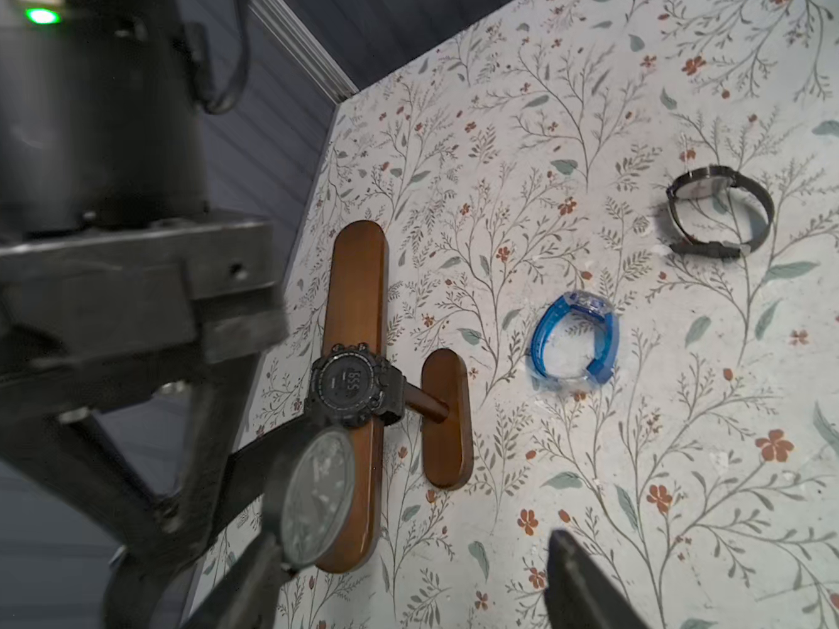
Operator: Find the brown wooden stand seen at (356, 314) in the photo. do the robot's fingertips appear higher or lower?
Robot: In the photo, the robot's fingertips appear lower than the brown wooden stand seen at (356, 314).
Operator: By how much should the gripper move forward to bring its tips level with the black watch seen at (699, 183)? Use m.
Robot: 0.280 m forward.
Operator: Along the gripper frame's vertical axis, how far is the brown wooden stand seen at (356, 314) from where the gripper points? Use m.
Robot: It's 0.055 m down in the gripper's frame.
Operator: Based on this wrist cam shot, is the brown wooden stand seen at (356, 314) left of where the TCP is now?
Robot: Yes.
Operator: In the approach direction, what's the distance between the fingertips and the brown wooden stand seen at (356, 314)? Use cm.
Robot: Still 22.2 cm.
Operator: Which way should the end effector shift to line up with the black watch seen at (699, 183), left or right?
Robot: Confirmed: right.
